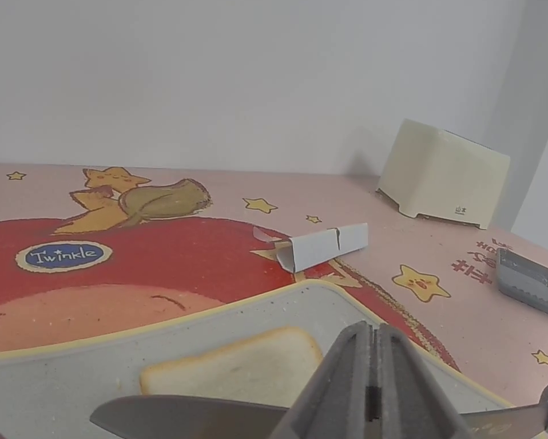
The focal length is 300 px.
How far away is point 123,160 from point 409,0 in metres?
0.60

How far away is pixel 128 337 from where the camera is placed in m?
0.15

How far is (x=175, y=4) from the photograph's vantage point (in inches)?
11.52

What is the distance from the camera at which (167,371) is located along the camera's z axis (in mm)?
134

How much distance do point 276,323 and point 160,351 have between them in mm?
70

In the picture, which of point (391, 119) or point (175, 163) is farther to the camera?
point (391, 119)

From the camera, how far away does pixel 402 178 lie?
18.87 inches

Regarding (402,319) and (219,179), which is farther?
(219,179)

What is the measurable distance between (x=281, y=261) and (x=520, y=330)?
23.2 centimetres

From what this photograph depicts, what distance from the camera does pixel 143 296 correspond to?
0.611ft

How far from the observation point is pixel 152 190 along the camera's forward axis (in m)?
0.32

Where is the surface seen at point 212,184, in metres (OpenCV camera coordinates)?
(-0.078, -0.042, 0.381)

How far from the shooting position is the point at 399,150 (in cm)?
49.7

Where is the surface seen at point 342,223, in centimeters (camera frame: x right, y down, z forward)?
(8.6, 0.6, 37.1)

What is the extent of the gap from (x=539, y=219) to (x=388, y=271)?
115.4 cm

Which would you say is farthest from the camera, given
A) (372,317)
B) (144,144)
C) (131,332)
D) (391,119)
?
(391,119)

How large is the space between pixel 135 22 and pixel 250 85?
0.565 feet

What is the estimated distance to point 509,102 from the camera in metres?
1.01

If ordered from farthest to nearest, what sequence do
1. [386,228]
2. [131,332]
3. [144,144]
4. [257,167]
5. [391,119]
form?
[391,119], [257,167], [386,228], [144,144], [131,332]

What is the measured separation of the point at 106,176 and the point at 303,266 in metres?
0.23

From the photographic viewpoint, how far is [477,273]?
31.2cm

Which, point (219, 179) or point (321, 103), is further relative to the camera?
point (321, 103)

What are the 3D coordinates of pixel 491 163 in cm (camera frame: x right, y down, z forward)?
(38.9, -9.5, 43.7)
